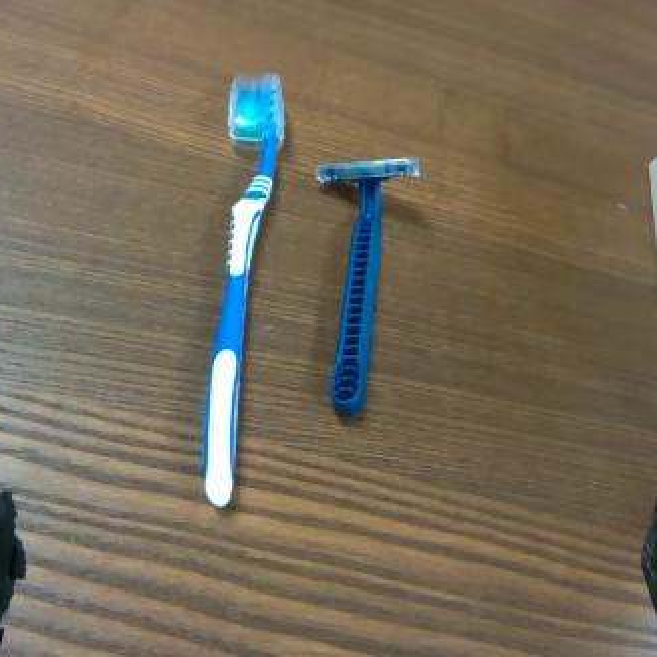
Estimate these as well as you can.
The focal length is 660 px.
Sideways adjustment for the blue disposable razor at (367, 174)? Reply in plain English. It's 0.5 in right.
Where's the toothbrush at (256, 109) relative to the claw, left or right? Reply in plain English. Left, as far as I can tell.
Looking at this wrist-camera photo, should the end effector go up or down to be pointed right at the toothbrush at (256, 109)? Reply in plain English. Shift up, then it points at the toothbrush at (256, 109).
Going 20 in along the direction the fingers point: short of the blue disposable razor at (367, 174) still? no
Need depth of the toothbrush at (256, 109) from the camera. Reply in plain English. Estimated at 11.1 in.
